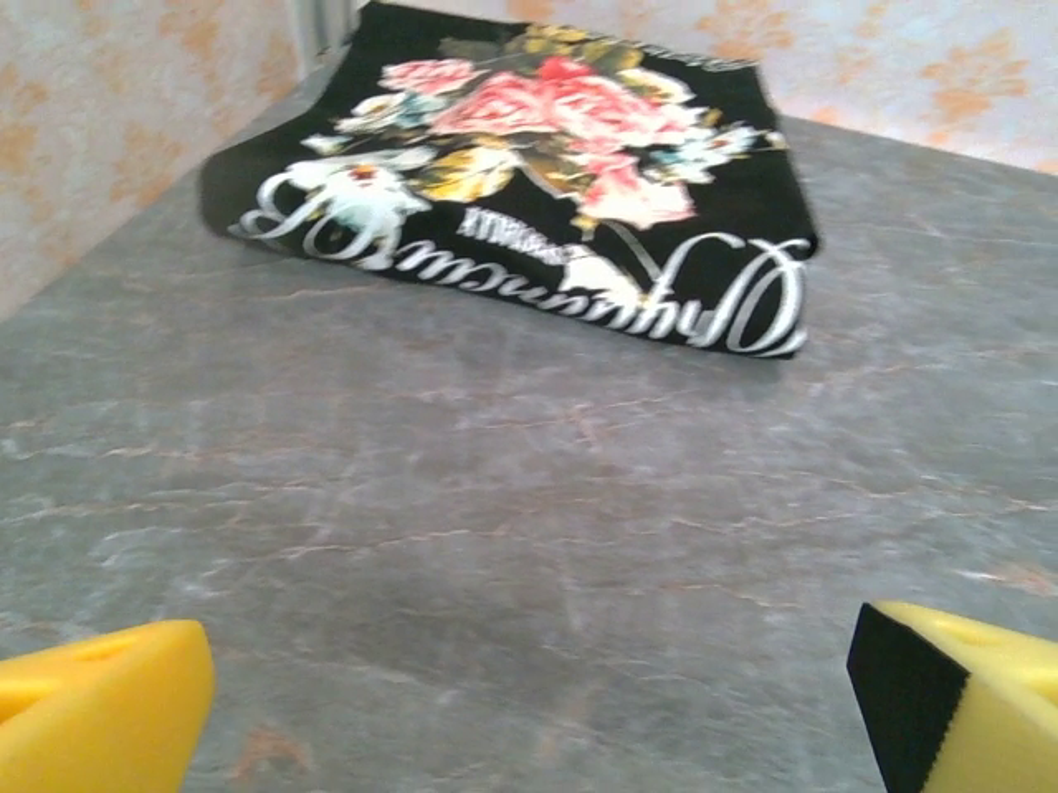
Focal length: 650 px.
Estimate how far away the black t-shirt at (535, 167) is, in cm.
29.6
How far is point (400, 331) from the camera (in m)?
0.263
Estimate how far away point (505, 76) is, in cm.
33.1
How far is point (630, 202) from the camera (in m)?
0.276
